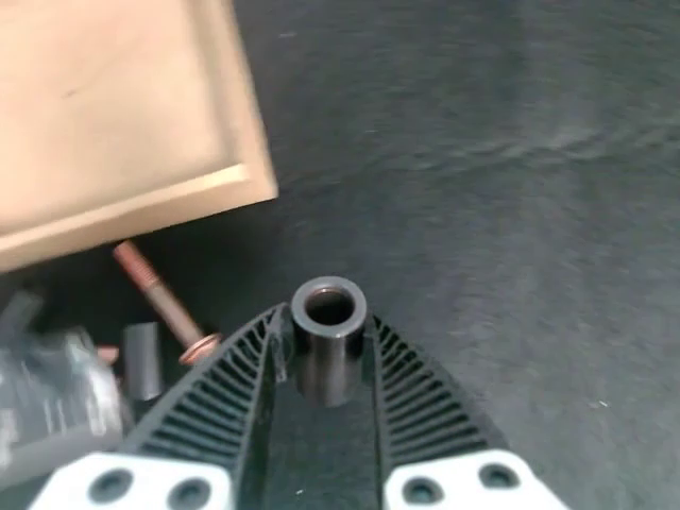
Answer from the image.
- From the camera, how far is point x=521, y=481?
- It's about 7.6 centimetres away.
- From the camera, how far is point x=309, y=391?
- It's about 13.8 centimetres away.
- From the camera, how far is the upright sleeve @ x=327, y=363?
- It's about 12.5 centimetres away.
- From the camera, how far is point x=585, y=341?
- It's about 20.3 centimetres away.
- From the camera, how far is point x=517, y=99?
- It's about 22.0 centimetres away.
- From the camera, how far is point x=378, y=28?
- It's about 23.3 centimetres away.
